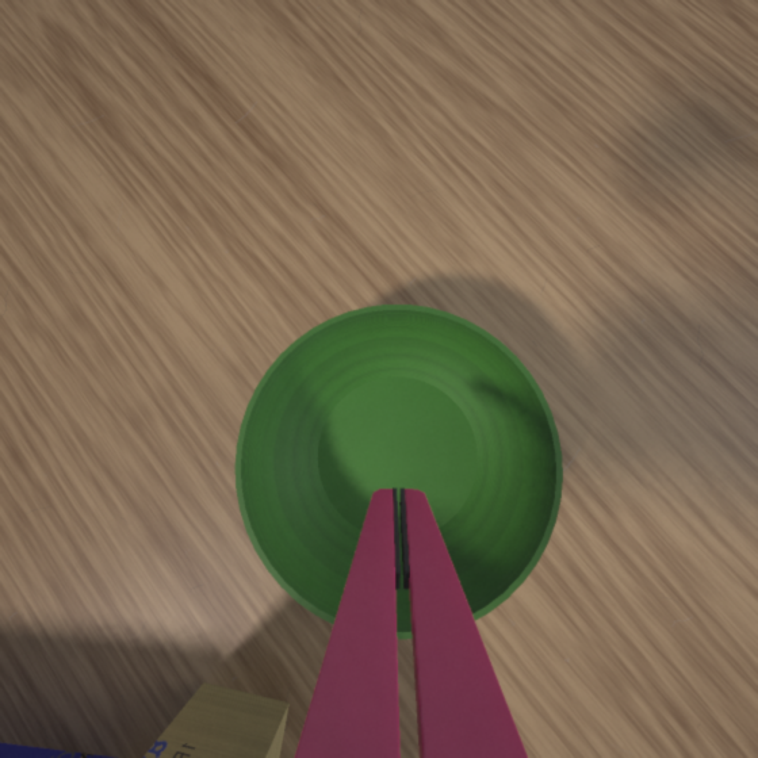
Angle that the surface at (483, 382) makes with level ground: 55°
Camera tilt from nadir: 9°
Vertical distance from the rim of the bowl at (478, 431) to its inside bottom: 3 centimetres
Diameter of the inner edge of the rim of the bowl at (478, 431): 10 centimetres
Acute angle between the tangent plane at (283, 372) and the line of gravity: 7°
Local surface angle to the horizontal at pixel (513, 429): 58°
